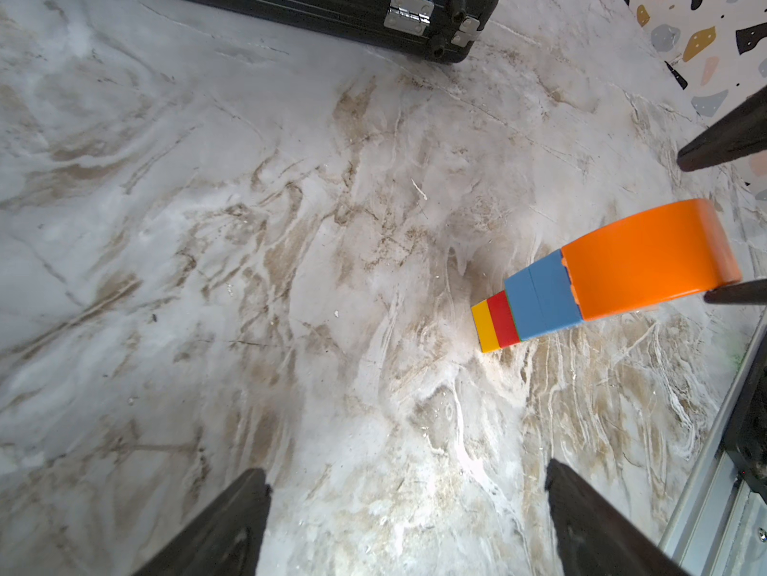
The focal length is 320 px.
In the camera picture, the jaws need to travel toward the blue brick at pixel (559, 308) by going up.
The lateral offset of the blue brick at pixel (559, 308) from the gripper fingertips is 6.8cm to the right.
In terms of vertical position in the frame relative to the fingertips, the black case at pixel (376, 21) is further up.
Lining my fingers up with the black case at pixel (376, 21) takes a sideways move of 2.3cm to the left.
